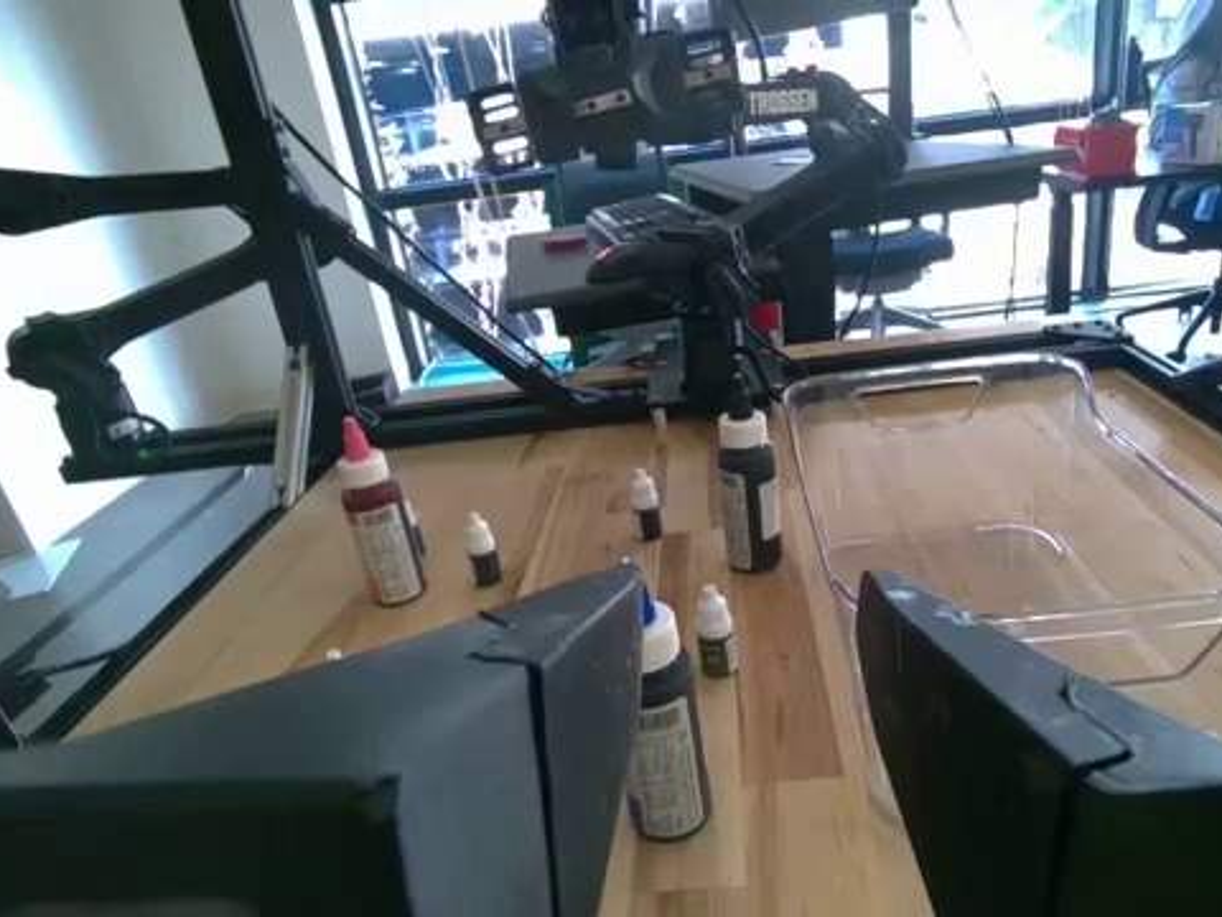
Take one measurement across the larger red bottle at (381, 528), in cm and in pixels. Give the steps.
Actual size ≈ 11.9 cm
Endpoints: (348, 418), (404, 603)
Apparent size = sqrt((404 - 348)^2 + (603 - 418)^2) = 193 px
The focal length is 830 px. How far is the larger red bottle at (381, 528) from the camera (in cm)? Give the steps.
Depth = focal length * actual size / apparent size = 830 * 11.9 / 193 = 51.2 cm
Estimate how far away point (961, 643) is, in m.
0.082
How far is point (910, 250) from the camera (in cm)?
277.7
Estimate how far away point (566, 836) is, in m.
0.068
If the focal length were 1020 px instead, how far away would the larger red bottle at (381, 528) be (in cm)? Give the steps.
Depth = focal length * actual size / apparent size = 1020 * 11.9 / 193 = 62.9 cm
